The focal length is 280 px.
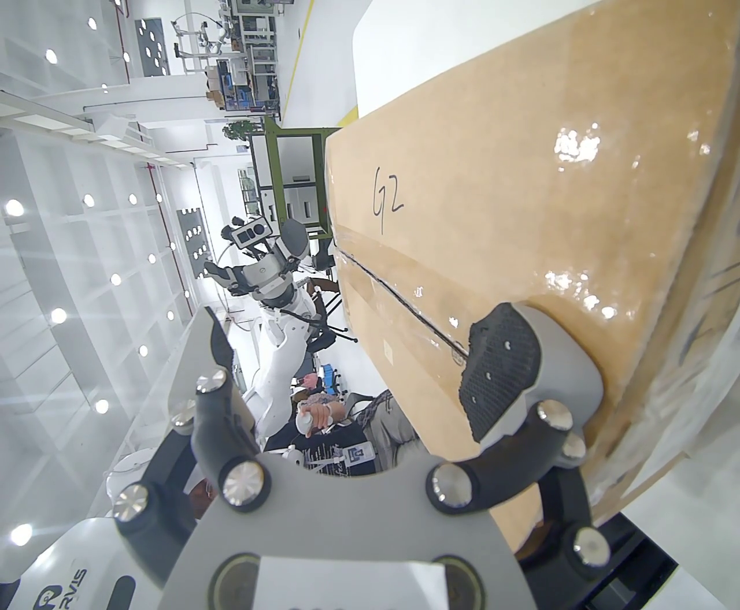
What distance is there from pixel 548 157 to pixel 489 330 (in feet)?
0.182

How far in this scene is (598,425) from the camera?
0.076 meters

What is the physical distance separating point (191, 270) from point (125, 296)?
1.567 metres

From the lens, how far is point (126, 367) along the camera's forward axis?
4.604m

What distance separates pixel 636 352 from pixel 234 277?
1.333 ft

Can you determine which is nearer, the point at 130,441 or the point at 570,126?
the point at 570,126

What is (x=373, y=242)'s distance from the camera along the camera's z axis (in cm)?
22.7

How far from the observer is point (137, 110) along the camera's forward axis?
4.415 metres

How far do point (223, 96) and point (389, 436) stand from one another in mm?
5887

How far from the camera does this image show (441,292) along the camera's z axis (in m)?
0.147

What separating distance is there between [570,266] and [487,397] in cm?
4.7

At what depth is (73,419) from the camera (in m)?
3.647

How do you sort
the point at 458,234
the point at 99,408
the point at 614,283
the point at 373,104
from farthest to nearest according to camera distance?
the point at 99,408, the point at 373,104, the point at 458,234, the point at 614,283

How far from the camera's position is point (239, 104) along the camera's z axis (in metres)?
4.670

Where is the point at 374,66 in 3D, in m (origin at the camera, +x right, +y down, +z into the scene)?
(0.022, -0.427, 0.491)

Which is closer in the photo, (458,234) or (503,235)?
(503,235)

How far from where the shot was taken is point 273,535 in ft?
0.158

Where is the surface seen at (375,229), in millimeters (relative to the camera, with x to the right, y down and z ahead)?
(10, -52, 218)

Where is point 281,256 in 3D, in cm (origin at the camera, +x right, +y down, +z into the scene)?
(-12.0, -5.7, 40.5)

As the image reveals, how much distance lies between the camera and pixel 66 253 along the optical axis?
12.677 feet

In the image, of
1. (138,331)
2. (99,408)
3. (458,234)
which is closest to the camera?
(458,234)

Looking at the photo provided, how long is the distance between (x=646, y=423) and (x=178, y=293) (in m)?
7.524

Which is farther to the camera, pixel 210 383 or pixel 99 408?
pixel 99 408
